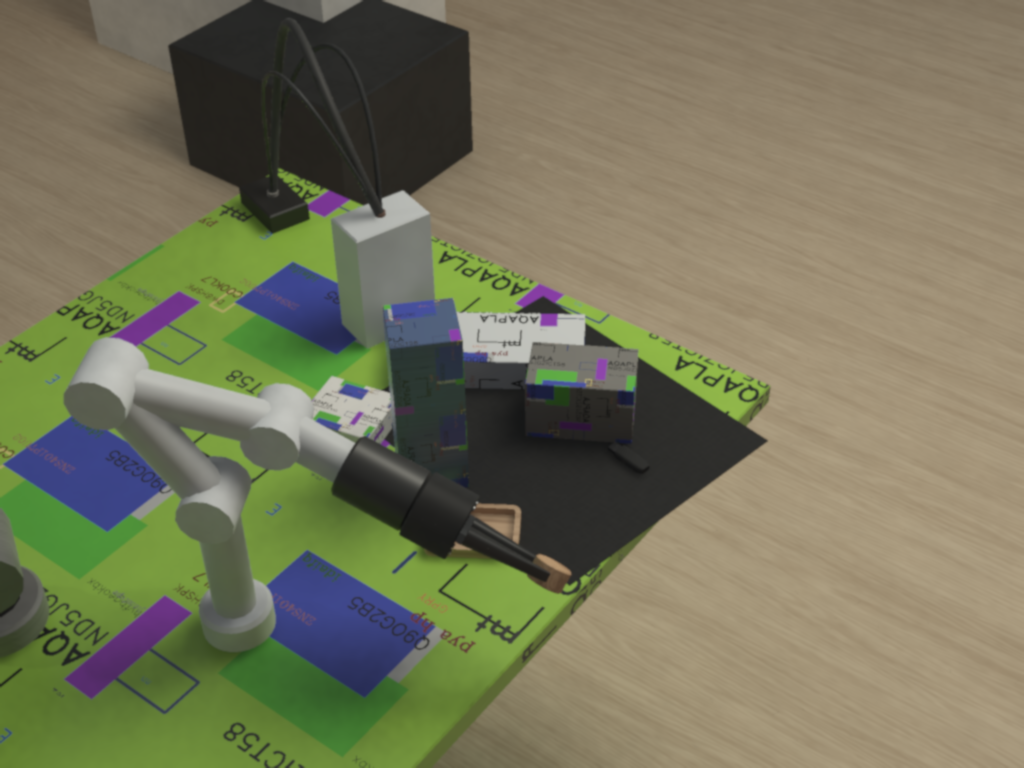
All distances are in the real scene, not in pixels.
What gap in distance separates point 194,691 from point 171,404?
0.973 feet

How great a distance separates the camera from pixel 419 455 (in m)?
1.530

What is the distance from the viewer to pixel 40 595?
1.425 meters

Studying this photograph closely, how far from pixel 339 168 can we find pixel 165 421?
171.7 centimetres

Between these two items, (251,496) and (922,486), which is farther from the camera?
(922,486)

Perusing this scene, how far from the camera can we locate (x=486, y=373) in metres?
1.677

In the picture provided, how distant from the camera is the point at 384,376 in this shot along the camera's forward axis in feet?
5.618

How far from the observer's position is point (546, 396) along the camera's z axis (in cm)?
158.9

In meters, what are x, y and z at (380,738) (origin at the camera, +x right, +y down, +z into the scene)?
(-0.119, 0.321, 1.335)

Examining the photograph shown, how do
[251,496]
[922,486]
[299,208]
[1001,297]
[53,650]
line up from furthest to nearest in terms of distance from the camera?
1. [1001,297]
2. [922,486]
3. [299,208]
4. [251,496]
5. [53,650]

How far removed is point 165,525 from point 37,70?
2359 mm

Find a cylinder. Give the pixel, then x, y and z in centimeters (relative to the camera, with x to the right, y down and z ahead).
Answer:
[555,574], at (3.8, 16.8, 130.5)

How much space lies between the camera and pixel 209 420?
1.274m

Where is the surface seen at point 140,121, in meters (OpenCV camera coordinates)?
(-0.852, -0.602, 3.386)

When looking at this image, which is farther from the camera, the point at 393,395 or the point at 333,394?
the point at 333,394

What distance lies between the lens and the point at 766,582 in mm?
2318

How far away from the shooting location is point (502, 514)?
5.046 ft

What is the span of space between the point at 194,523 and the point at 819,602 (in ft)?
4.136
